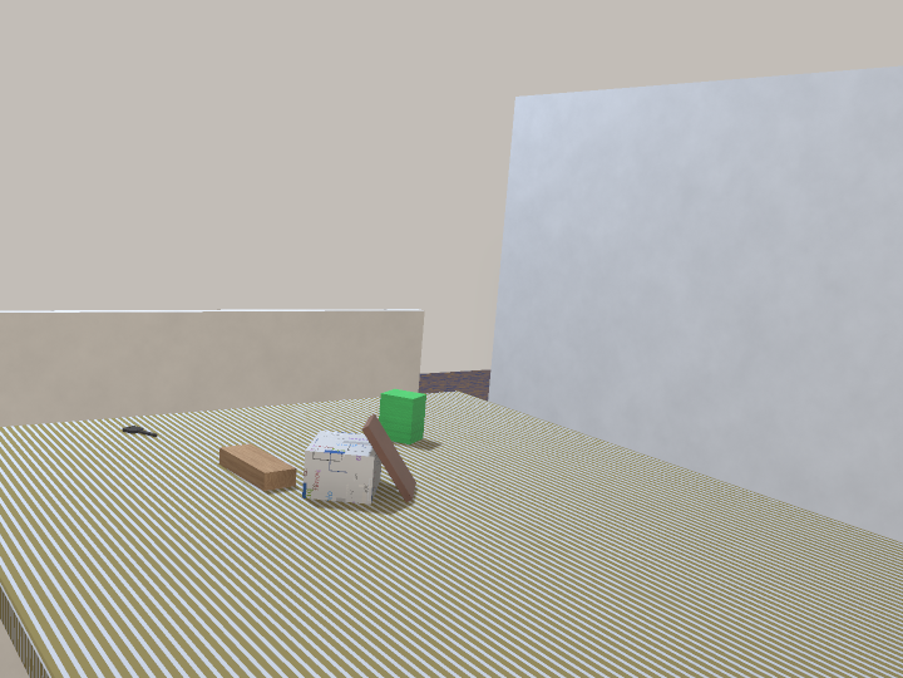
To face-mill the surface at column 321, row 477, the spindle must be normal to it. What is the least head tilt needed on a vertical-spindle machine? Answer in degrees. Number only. 90
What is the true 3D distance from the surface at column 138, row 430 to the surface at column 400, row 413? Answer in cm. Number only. 32.6
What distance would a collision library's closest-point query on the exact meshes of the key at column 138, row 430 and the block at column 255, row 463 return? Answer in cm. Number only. 13.3
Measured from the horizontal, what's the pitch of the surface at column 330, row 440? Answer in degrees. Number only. 0
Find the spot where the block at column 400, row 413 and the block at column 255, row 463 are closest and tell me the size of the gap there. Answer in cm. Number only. 19.5
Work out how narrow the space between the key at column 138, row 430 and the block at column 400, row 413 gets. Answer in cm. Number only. 27.5
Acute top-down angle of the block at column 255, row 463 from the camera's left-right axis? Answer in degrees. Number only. 50
